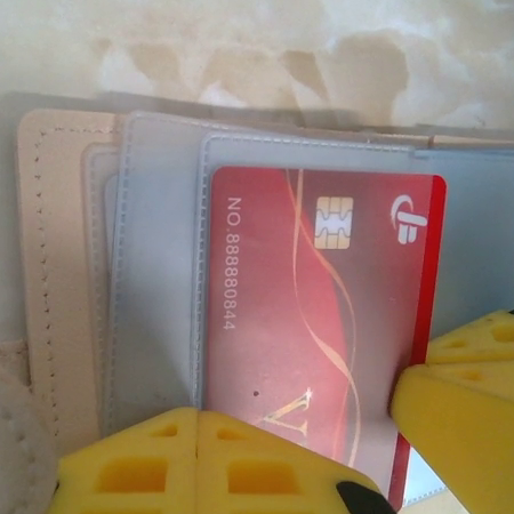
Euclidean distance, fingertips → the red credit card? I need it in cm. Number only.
3.5

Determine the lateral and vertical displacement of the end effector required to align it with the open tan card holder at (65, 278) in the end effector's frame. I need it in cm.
left: 2.4; up: 3.4

